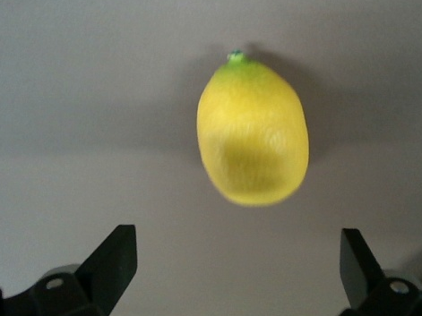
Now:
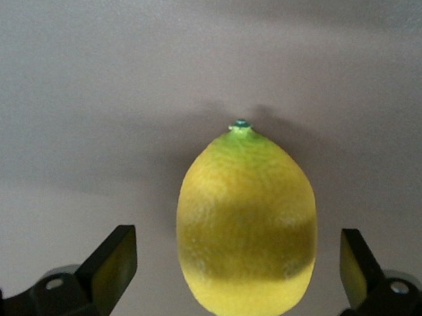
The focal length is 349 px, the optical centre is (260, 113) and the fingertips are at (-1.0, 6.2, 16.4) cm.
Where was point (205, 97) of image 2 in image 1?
[208, 40]
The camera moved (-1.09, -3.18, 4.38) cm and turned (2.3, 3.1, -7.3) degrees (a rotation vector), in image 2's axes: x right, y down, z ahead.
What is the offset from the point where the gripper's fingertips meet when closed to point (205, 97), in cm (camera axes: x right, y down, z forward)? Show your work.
In image 1: (208, 40)
Lens distortion: small
Corrected for the turn = (208, 40) rotated by (-2.3, -3.1, 7.3) degrees = (198, 47)
Parallax in y = 47 − 97 = -50 px
Pixels from centre = 47 − 113 = -66 px
Depth = (focal length × move down − pixels from centre × move ahead) / parallax = (349 × (-3.18) − (-66) × 4.38) / (-50) = (-1109.82 − (-289.08)) / (-50) = -820.74 / (-50) = 16.4 cm
Right of the camera = (x − centre x) × depth / focal length = (205 − 260) × 16.4 / 349 = -2.6 cm
Down from the camera = (y − centre y) × depth / focal length = (97 − 113) × 16.4 / 349 = -0.8 cm
Offset = (right, down, depth) − fingertips = (-2.6, -0.8, 16.4) − (-1.0, 6.2, 16.4) = (-1.6, -7.0, 0.0) cm
Would closing now pinch that exact spot? no
